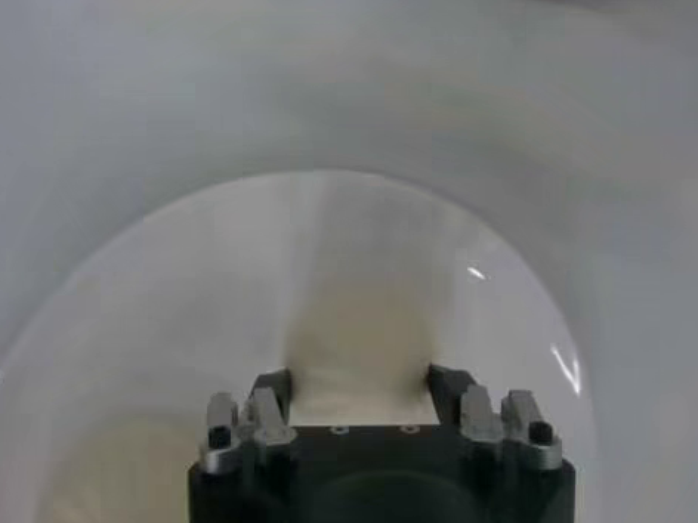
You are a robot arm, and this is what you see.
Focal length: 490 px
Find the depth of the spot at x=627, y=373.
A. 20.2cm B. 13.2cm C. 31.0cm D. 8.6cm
C.
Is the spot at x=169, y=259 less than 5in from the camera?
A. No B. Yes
A.
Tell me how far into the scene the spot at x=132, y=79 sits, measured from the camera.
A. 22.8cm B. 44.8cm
A.
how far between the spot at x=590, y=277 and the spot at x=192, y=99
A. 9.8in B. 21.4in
A.
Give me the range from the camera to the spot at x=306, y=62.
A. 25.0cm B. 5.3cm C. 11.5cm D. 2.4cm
A.
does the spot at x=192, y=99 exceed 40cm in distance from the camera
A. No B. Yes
A.
